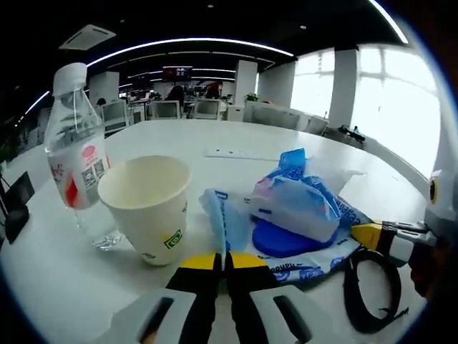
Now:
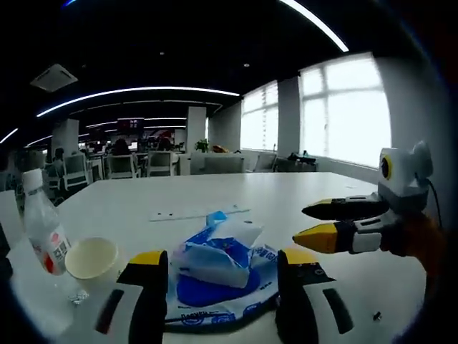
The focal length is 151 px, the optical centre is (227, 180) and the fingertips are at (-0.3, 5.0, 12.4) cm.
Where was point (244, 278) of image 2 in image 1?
[331, 230]
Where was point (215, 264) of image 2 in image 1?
[306, 207]
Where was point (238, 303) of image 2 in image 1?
[322, 256]
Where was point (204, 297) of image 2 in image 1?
[284, 247]
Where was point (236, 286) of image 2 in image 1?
[319, 238]
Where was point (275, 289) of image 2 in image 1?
[355, 244]
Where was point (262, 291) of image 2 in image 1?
[341, 246]
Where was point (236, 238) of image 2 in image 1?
[325, 183]
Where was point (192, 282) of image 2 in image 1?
[272, 228]
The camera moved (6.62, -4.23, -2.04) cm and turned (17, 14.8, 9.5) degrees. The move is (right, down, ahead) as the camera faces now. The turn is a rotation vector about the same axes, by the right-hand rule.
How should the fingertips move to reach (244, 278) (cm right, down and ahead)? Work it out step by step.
Same point in image 1: (331, 230)
Lens distortion: too large to triangulate
Depth by eye: about 15.3 cm
Right of the camera: about 2.0 cm
Down from the camera: about 11.6 cm
From the fingertips = (right, down, depth) - fingertips = (2.0, 11.6, 15.3) - (-0.3, 5.0, 12.4) = (2.3, 6.6, 2.9) cm
If I closed now, would that point be between the fingertips? no
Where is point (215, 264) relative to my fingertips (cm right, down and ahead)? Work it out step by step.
Same point in image 1: (306, 207)
Lens distortion: too large to triangulate
Depth by eye: about 16.1 cm
Right of the camera: about -1.5 cm
Down from the camera: about 10.0 cm
From the fingertips = (right, down, depth) - fingertips = (-1.5, 10.0, 16.1) - (-0.3, 5.0, 12.4) = (-1.2, 5.0, 3.7) cm
If I closed now, would that point be between the fingertips? no
